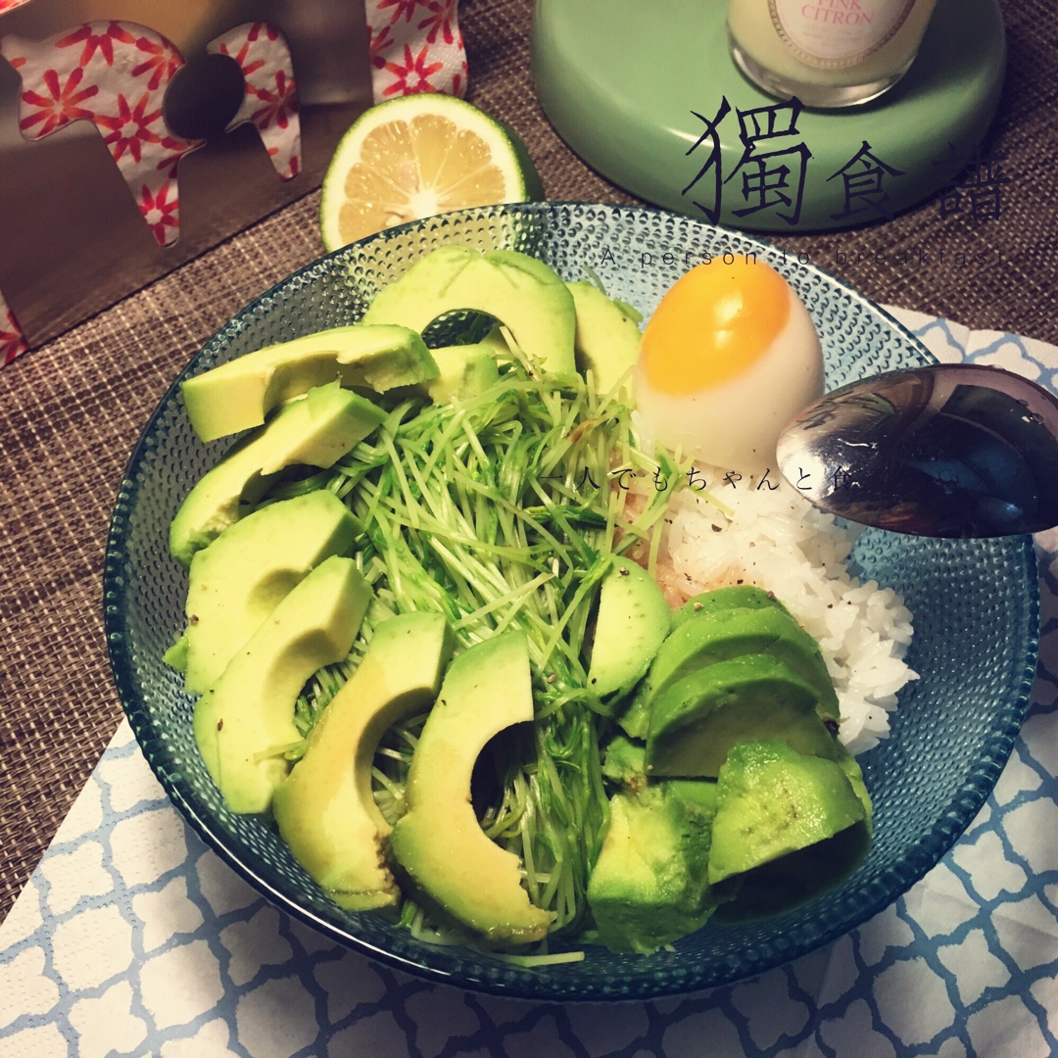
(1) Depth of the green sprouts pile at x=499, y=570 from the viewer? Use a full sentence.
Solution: From where the picture was taken, the green sprouts pile at x=499, y=570 is about 35.2cm away.
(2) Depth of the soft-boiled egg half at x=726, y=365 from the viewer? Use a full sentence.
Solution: From where the picture was taken, the soft-boiled egg half at x=726, y=365 is about 36.4cm away.
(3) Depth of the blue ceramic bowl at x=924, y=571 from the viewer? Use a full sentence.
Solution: From where the picture was taken, the blue ceramic bowl at x=924, y=571 is about 37.6cm away.
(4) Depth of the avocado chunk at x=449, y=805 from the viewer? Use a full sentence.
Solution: From where the picture was taken, the avocado chunk at x=449, y=805 is about 30.6cm away.
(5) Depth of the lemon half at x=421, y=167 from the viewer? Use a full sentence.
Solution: From where the picture was taken, the lemon half at x=421, y=167 is about 44.6cm away.
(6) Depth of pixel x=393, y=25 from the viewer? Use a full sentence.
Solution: From where the picture was taken, pixel x=393, y=25 is about 46.0cm away.
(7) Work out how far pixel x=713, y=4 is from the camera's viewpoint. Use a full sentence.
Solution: The photo places pixel x=713, y=4 at a depth of 48.5cm.
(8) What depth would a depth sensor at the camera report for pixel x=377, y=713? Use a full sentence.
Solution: Seen from the camera, pixel x=377, y=713 lies at a depth of 31.4cm.
